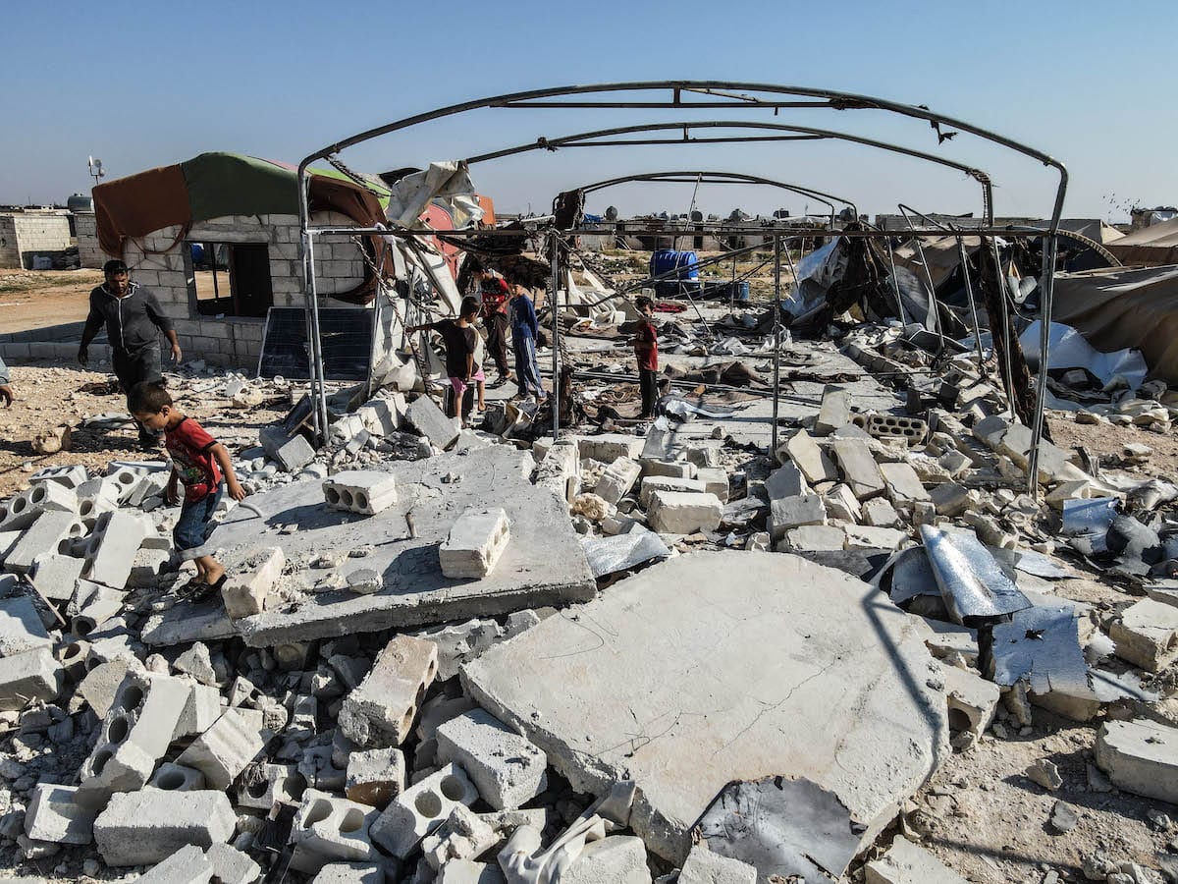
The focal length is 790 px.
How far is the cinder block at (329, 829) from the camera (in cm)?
321.3
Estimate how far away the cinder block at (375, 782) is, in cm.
335.7
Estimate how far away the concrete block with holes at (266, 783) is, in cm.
354.1
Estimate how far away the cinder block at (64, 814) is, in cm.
339.5
